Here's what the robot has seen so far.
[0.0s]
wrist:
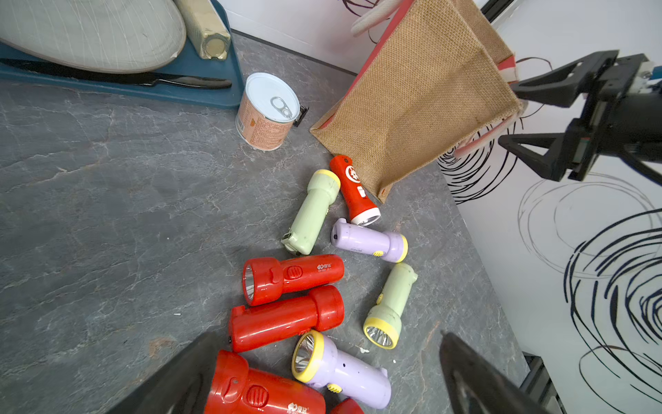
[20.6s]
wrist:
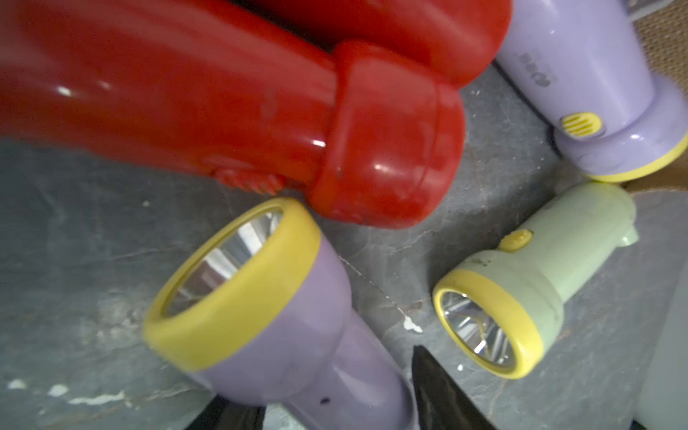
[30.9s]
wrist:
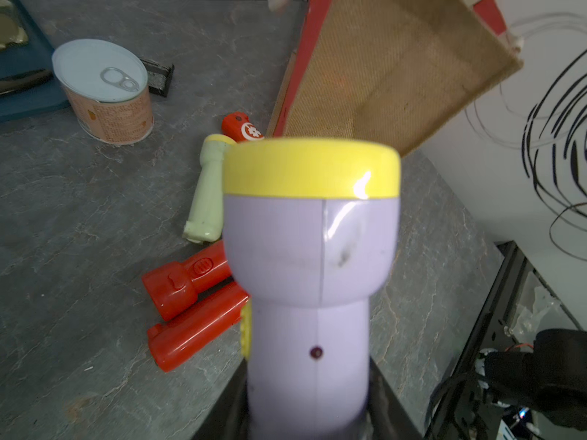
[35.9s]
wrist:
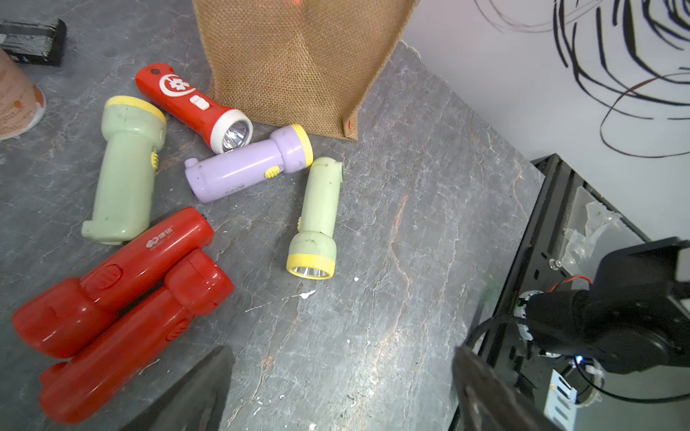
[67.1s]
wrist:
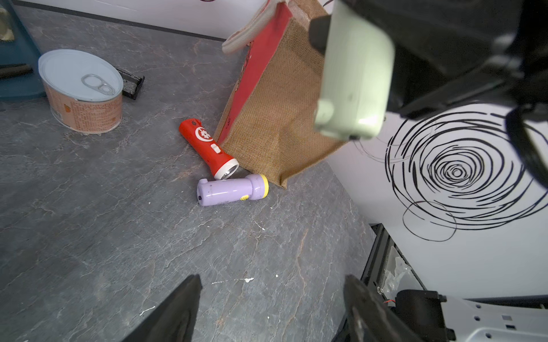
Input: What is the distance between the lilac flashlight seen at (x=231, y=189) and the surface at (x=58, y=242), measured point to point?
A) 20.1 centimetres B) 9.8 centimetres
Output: A)
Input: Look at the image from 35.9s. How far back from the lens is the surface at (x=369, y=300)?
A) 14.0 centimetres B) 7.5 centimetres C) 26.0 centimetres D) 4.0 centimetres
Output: C)
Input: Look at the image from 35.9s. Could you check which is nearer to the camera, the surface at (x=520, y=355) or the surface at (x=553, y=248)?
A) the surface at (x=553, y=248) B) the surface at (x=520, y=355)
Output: B)
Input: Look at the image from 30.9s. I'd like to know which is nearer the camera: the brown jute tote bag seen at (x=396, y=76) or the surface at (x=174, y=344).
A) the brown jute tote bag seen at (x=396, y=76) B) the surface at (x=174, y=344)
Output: B)
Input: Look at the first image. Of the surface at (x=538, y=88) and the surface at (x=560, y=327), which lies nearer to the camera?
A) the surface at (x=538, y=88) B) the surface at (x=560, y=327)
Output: A)
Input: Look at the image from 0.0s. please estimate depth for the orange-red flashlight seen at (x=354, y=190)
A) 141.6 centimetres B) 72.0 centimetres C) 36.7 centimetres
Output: C)
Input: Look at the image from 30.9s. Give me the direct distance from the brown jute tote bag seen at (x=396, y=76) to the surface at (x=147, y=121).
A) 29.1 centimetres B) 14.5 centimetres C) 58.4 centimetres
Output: A)
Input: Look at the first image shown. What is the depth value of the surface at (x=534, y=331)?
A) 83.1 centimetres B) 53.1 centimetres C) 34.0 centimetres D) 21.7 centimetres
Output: B)
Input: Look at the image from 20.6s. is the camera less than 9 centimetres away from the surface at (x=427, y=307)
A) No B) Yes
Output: A)
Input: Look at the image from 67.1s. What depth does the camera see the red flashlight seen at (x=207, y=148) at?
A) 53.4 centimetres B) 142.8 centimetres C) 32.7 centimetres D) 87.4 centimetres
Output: C)
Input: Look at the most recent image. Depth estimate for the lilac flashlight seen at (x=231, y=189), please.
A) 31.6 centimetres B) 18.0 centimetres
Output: A)
